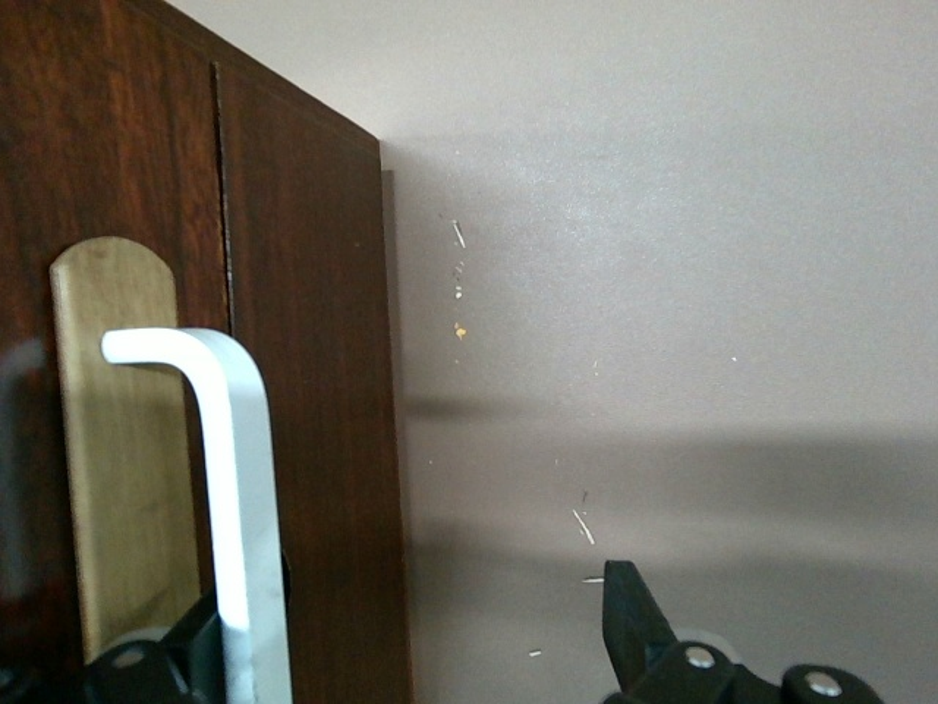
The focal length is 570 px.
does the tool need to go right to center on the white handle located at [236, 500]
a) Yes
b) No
b
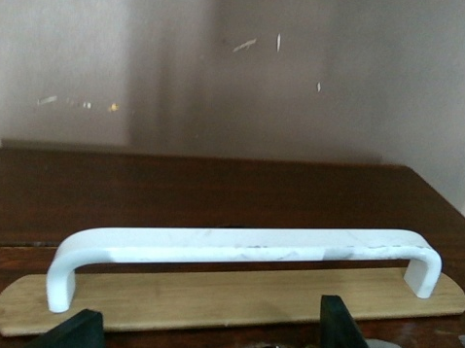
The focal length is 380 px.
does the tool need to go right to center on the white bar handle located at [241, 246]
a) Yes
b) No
a
